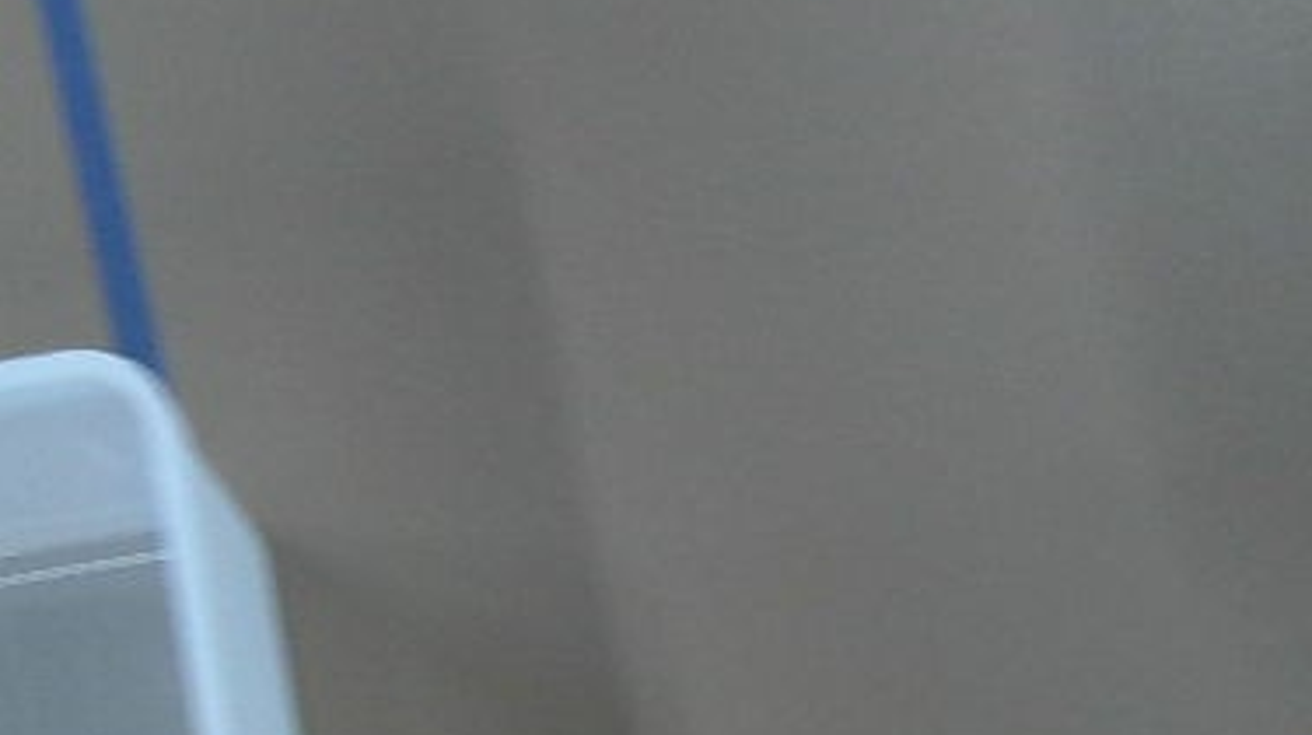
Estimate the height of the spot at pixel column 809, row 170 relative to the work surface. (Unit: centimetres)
0
